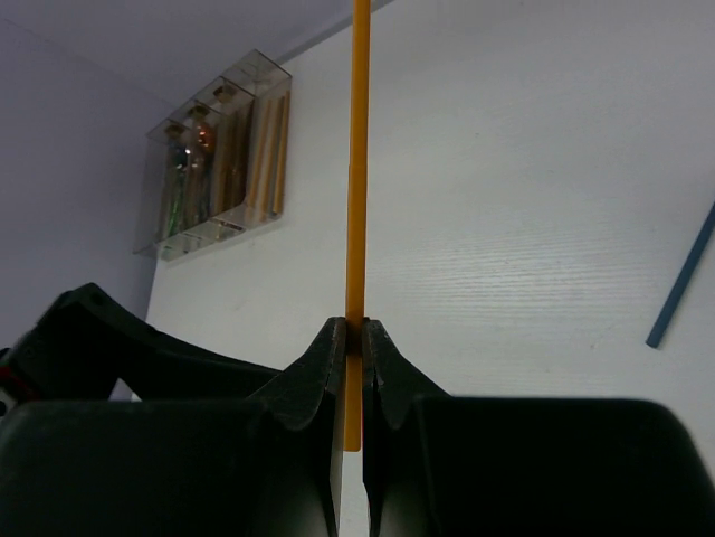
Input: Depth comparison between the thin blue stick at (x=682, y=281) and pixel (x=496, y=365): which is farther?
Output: pixel (x=496, y=365)
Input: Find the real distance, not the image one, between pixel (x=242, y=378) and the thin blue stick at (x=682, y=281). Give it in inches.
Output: 10.9
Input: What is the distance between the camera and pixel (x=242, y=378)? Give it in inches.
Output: 9.2
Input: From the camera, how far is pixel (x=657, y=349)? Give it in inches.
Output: 11.0
